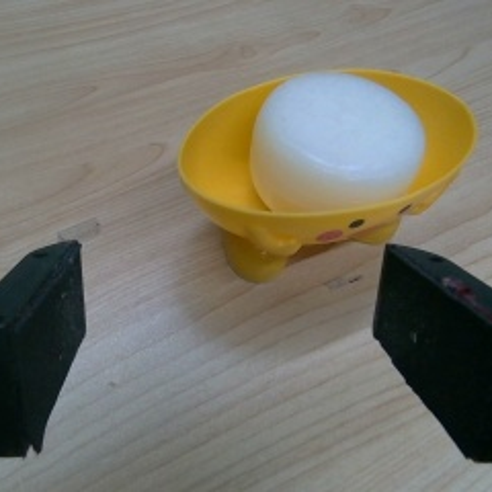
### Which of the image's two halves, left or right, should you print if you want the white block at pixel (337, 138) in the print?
right

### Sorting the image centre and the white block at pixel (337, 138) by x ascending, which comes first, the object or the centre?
the centre

